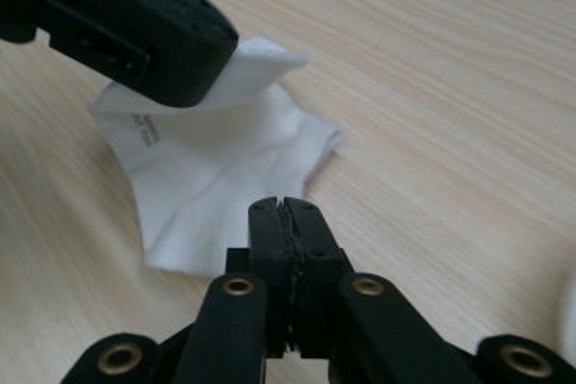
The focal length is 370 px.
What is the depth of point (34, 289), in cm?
13.6
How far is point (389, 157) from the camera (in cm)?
15.7
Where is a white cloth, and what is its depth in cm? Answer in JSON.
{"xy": [216, 182], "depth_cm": 14.7}
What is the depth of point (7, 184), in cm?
16.1
